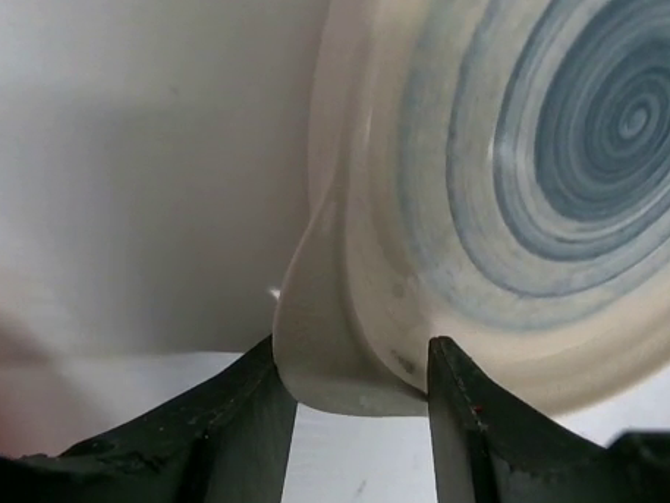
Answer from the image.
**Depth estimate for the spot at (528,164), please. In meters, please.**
0.15 m

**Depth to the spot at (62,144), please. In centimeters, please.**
11 cm

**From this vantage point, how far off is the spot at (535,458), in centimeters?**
7 cm

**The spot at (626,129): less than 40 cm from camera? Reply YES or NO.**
YES

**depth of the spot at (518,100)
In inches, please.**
5 in

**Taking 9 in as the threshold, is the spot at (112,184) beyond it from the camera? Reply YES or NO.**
NO

